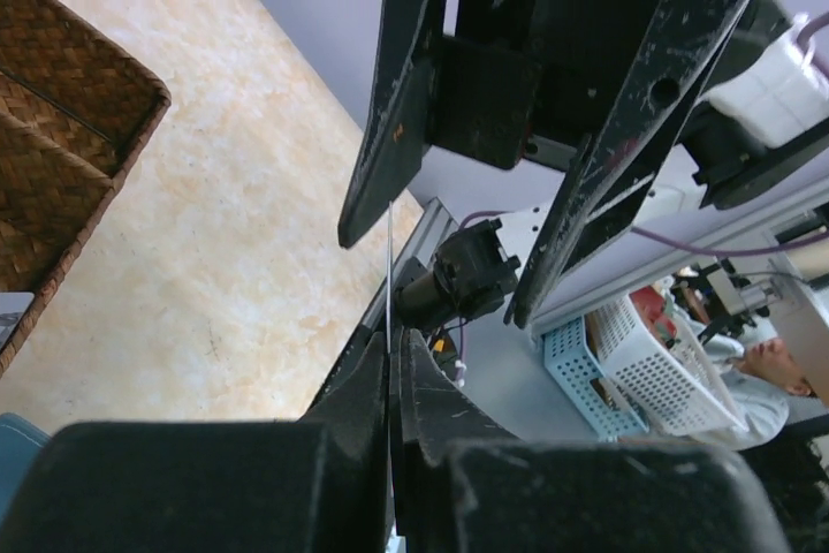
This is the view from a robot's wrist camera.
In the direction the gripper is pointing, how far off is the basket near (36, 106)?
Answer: 24.0cm
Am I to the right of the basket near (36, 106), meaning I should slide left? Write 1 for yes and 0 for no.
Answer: 1
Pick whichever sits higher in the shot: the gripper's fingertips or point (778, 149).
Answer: point (778, 149)
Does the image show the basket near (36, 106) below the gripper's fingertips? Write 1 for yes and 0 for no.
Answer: 0
